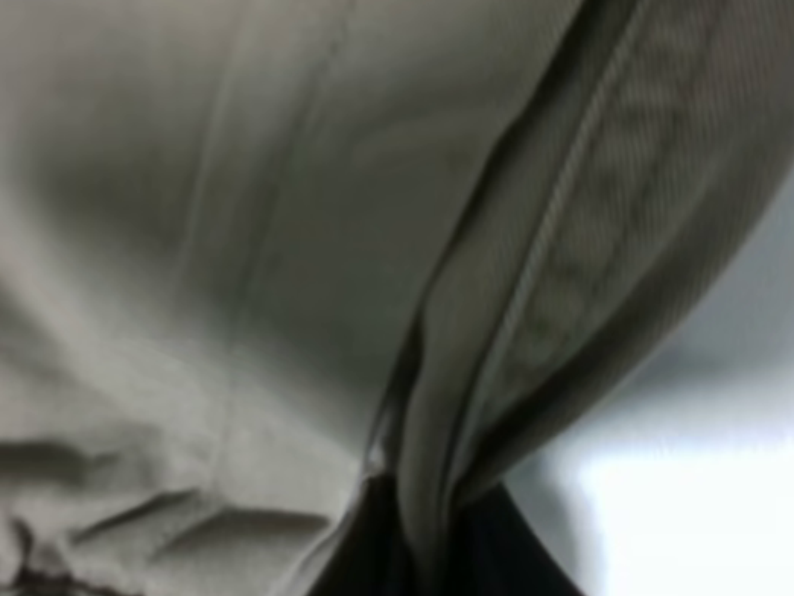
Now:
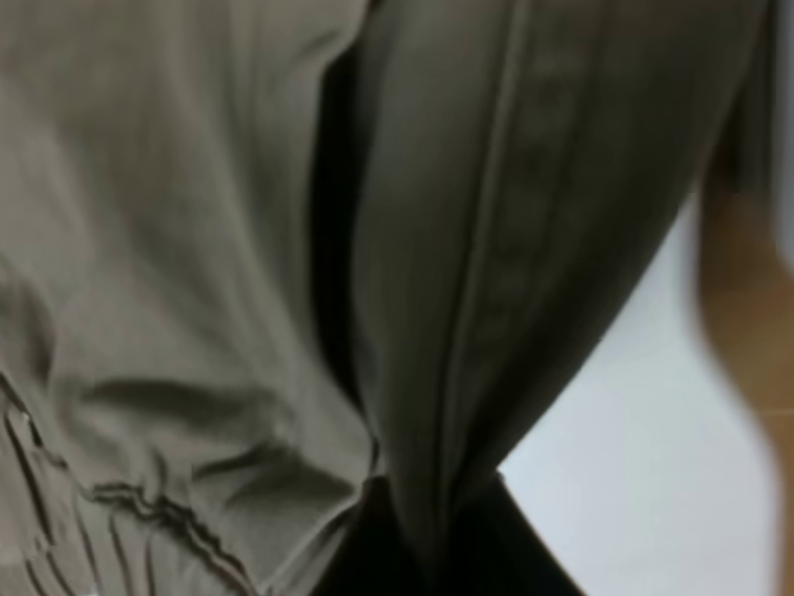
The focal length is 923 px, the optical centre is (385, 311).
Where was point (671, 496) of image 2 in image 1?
out of view
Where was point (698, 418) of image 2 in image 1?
out of view
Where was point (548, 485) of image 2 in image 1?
out of view
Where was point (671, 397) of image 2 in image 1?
out of view
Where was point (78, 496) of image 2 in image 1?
out of view
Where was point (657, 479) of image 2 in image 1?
out of view
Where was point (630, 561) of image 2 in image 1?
out of view
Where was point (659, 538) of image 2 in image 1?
out of view
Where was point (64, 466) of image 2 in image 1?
out of view
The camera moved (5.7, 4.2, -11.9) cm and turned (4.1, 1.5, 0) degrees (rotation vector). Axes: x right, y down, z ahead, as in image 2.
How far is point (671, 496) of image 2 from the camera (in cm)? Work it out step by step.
In image 1: out of view, so can't triangulate
Depth by eye ≈ 25.5 cm
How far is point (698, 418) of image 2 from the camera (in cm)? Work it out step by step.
In image 1: out of view, so can't triangulate
Depth by eye ≈ 24.8 cm
